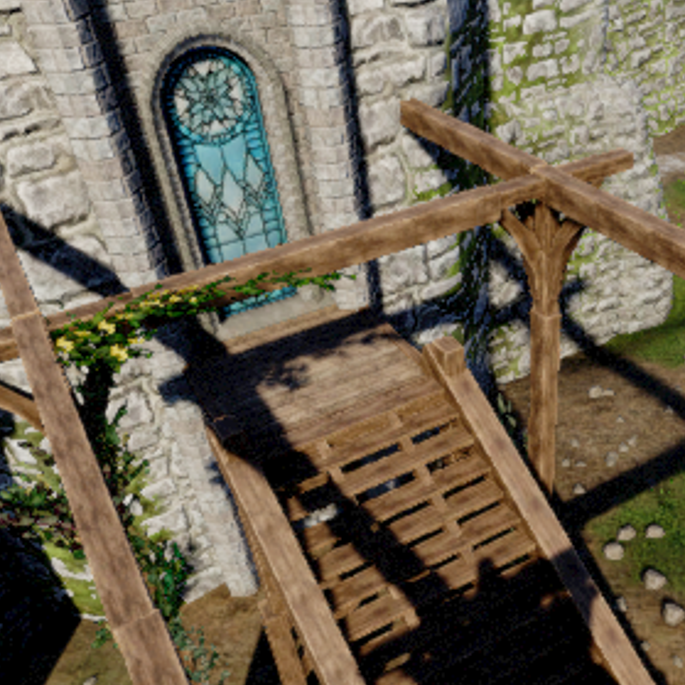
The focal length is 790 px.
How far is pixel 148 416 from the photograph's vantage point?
12516 millimetres

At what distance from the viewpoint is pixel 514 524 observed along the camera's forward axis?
372 inches

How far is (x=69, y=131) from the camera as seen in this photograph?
10.0 meters

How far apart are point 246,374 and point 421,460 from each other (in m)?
3.02

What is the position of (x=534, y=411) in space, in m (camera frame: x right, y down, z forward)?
(2.80, 1.02, 11.06)

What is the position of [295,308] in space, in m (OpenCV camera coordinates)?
(-0.65, -0.47, 12.62)

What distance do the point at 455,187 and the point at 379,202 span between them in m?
1.52

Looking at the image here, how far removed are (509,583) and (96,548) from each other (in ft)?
18.5

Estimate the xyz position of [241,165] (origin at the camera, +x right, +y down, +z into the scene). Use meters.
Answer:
(-1.30, -2.37, 11.61)

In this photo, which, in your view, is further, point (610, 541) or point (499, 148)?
point (610, 541)

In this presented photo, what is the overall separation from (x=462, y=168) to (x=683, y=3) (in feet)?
62.3

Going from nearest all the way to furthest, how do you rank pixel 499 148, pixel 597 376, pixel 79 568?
pixel 499 148
pixel 79 568
pixel 597 376

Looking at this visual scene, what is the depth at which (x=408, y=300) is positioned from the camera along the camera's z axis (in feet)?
44.7

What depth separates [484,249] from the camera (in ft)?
52.4

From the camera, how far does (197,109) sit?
36.2 feet

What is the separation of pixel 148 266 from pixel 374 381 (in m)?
3.28

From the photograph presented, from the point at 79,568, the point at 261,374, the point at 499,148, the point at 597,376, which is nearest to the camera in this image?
the point at 499,148

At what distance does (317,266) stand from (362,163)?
4.29m

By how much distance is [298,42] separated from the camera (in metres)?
10.6

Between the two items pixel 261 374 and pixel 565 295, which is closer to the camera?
pixel 261 374

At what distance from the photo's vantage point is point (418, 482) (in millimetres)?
9757

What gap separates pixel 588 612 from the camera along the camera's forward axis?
875 centimetres
